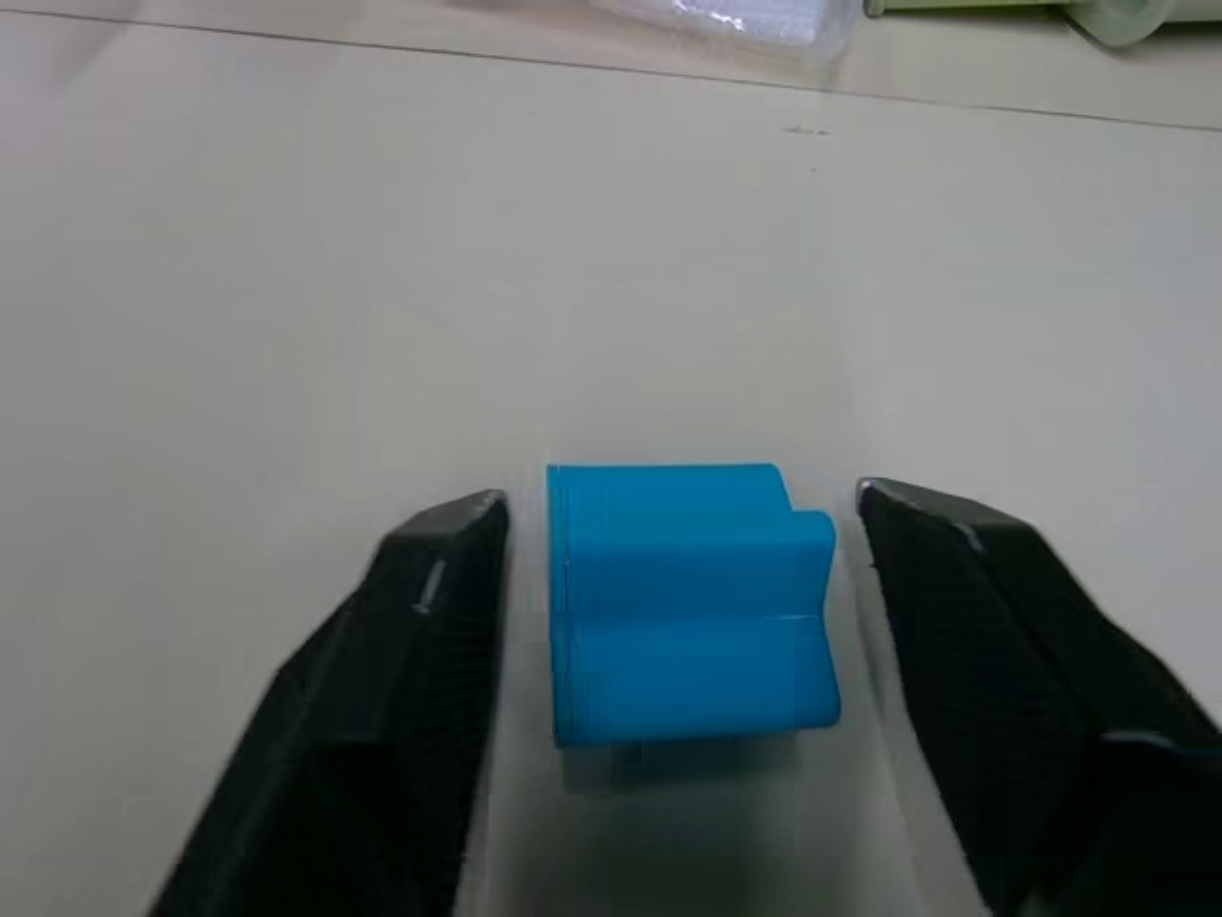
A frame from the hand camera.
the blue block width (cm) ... 3.1
